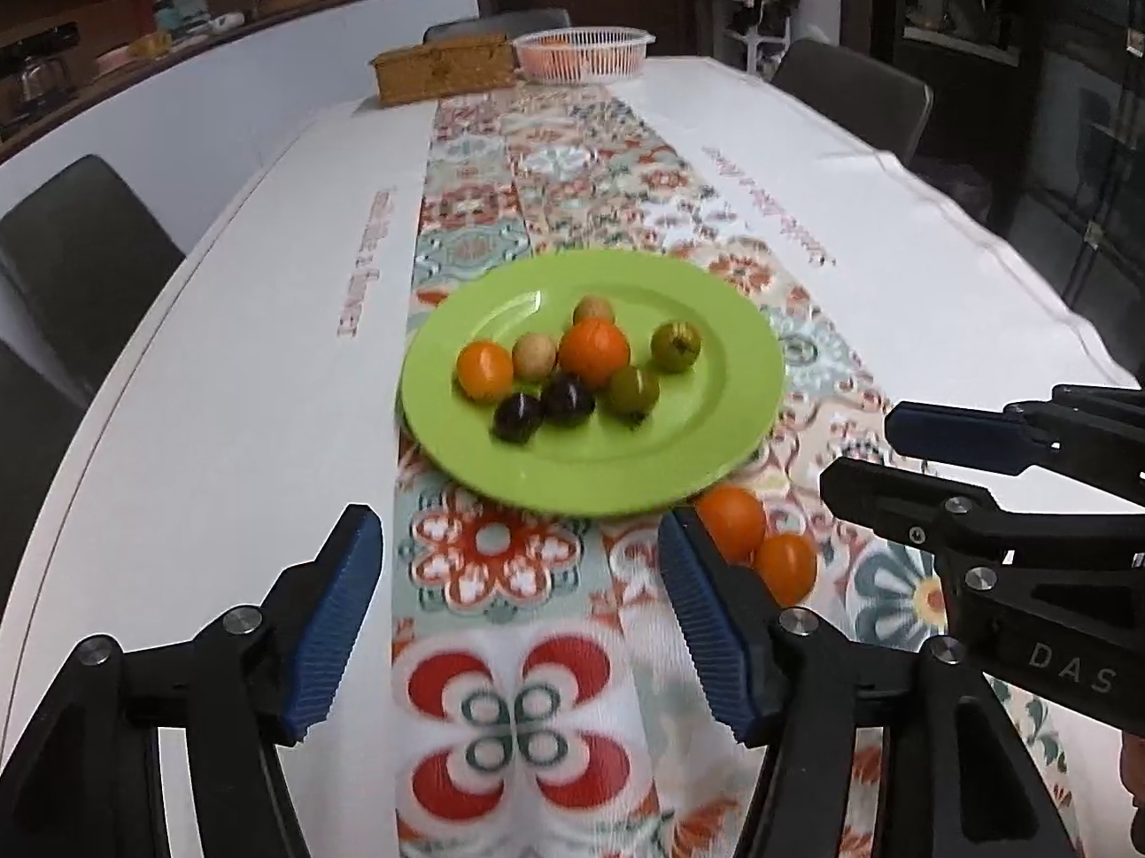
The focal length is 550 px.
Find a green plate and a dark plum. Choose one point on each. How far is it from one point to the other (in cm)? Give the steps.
Green plate: at (602, 467), depth ≈ 25.4 cm
Dark plum: at (568, 399), depth ≈ 27.4 cm
Offset across the image ≈ 3.5 cm
Depth offset = 27.4 - 25.4 = 2.0 cm
Distance = sqrt(offset across the image^2 + depth offset^2) = sqrt(3.5^2 + 2.0^2) = 4.0 cm
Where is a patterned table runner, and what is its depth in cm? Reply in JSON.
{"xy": [572, 783], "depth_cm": 16.1}
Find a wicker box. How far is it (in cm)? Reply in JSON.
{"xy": [460, 64], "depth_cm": 85.8}
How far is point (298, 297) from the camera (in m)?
0.434
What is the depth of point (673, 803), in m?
0.148
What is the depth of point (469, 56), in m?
0.850
